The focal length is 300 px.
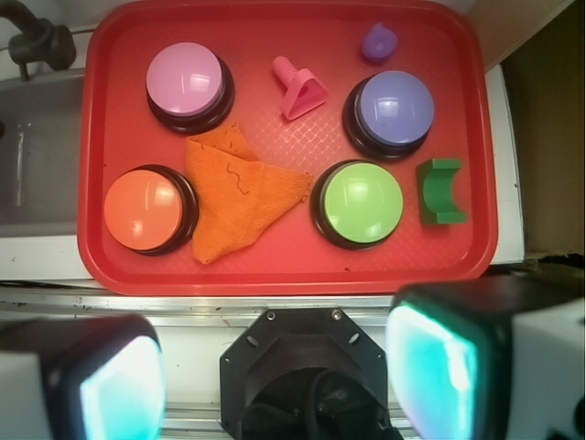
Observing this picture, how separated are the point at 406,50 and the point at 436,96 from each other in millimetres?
58

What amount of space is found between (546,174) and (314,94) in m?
0.250

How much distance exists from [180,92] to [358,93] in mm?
164

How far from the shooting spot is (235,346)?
0.267 m

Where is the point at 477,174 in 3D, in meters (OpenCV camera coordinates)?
(0.202, -0.050, 0.296)

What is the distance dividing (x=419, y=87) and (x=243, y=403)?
12.90 inches

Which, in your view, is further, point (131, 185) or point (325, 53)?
point (325, 53)

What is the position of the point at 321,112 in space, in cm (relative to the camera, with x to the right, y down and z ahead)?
(4.4, -11.3, 30.2)

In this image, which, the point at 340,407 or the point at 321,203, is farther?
the point at 321,203

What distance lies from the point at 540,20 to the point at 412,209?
0.638 ft

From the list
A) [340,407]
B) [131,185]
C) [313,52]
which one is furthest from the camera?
[313,52]

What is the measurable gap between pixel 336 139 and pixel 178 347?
0.833 ft

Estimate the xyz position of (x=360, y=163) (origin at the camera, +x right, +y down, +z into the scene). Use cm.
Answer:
(7.3, -5.4, 26.7)

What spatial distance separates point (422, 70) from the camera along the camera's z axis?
1.009 feet

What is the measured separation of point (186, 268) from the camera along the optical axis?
11.34 inches

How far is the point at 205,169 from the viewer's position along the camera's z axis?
0.272 m

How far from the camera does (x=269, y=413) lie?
0.200 meters

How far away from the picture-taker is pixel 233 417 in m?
0.259

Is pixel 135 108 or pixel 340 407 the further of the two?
pixel 135 108

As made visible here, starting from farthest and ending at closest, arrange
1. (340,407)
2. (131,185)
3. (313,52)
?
(313,52)
(131,185)
(340,407)

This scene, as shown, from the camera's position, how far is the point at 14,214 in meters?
0.291

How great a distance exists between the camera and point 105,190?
0.292m

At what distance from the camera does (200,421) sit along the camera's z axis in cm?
27.6
